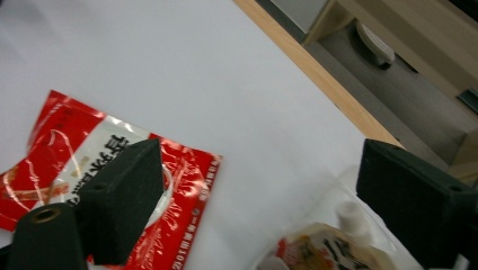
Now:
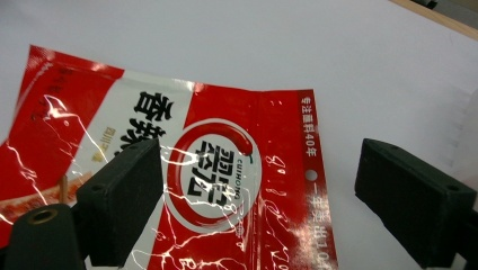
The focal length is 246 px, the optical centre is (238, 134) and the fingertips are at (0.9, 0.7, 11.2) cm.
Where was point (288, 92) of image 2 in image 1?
[205, 153]
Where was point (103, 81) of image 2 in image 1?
[91, 122]
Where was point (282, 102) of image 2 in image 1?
[199, 160]
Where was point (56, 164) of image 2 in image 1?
[50, 174]
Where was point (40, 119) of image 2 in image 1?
[45, 144]
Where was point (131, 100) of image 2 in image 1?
[104, 139]
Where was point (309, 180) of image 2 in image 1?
[193, 214]
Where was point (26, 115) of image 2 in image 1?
[38, 141]
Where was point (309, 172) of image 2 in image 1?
[195, 210]
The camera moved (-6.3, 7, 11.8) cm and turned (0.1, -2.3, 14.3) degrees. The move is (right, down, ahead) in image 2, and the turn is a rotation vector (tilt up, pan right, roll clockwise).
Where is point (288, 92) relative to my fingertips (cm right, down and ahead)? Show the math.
Match in image 1: (205, 153)
Lens distortion: small
Corrected for the turn = (205, 153) rotated by (-0.1, 2.3, -14.3) degrees = (221, 160)
Disparity in y = 160 - 92 = 68 px
Pixels from centre = 160 - 134 = 26 px
Depth = (focal length * move down - pixels from centre * move ahead) / disparity = (246 * 7 - 26 * 11.8) / 68 = (1722 - 306.8) / 68 = 1415.2 / 68 = 20.8 cm
Right of the camera = (x - centre x) * depth / focal length = (288 - 238) * 20.8 / 246 = 4.2 cm
Down from the camera = (y - centre y) * depth / focal length = (92 - 134) * 20.8 / 246 = -3.6 cm
From the fingertips = (right, down, depth) - fingertips = (4.2, -3.6, 20.8) - (0.9, 0.7, 11.2) = (3.3, -4.3, 9.6) cm
Would the fingertips close on that exact spot? no
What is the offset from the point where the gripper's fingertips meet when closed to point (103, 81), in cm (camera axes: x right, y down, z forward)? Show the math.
Match in image 1: (91, 122)
Lens distortion: small
Corrected for the turn = (91, 122) rotated by (-0.1, 2.3, -14.3) degrees = (106, 157)
Disparity in y = 157 - 81 = 76 px
Pixels from centre = 157 - 134 = 23 px
Depth = (focal length * move down - pixels from centre * move ahead) / disparity = (246 * 7 - 23 * 11.8) / 76 = (1722 - 271.4) / 76 = 1450.6 / 76 = 19.1 cm
Right of the camera = (x - centre x) * depth / focal length = (103 - 238) * 19.1 / 246 = -10.5 cm
Down from the camera = (y - centre y) * depth / focal length = (81 - 134) * 19.1 / 246 = -4.1 cm
From the fingertips = (right, down, depth) - fingertips = (-10.5, -4.1, 19.1) - (0.9, 0.7, 11.2) = (-11.4, -4.8, 7.9) cm
Would the fingertips close on that exact spot? no
